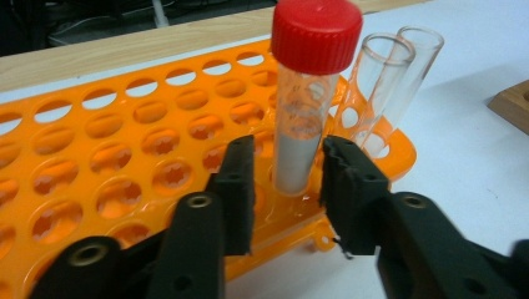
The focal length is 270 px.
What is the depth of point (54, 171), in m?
0.118
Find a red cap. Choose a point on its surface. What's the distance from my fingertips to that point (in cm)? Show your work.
Where the fingertips would meet: pixel (287, 167), depth ≈ 11.4 cm
Red cap: pixel (316, 28), depth ≈ 5.7 cm
Forward = object depth - fingertip depth = 5.7 - 11.4 = -5.7 cm
Right of the fingertips ≈ 0.1 cm
Down from the fingertips ≈ -3.3 cm
Total distance = sqrt(forward^2 + right^2 + down^2) = sqrt((-5.7)^2 + 0.1^2 + (-3.3)^2) = 6.6 cm
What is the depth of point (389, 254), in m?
0.066
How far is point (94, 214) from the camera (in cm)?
10.5
